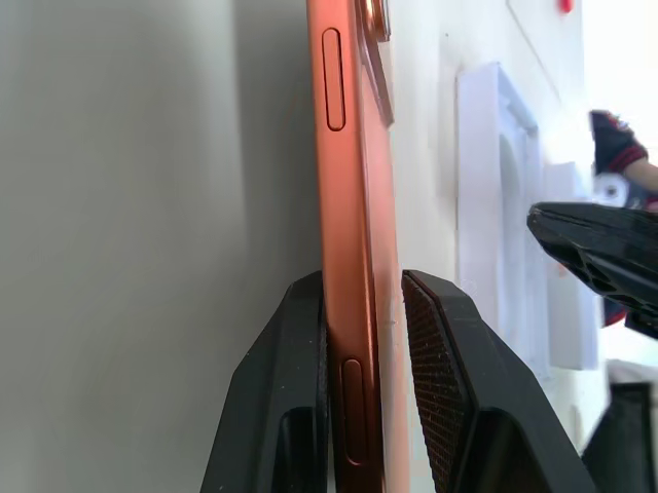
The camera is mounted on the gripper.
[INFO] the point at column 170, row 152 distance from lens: 8.8 cm
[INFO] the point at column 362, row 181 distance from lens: 7.0 cm
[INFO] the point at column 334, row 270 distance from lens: 7.0 cm
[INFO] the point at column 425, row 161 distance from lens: 18.9 cm
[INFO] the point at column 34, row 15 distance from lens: 7.1 cm
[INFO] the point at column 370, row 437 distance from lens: 7.0 cm
